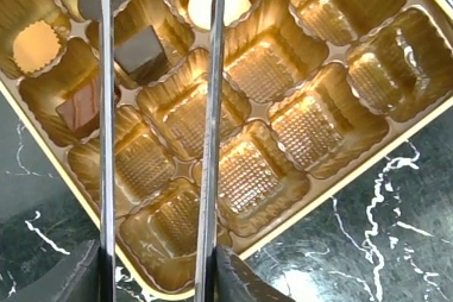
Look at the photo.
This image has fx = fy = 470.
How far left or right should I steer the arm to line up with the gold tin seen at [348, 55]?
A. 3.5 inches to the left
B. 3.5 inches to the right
B
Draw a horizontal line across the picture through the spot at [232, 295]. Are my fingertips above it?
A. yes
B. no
A
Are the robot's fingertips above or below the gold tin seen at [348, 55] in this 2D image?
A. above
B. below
B
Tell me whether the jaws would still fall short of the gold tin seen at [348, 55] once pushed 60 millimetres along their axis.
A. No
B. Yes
B
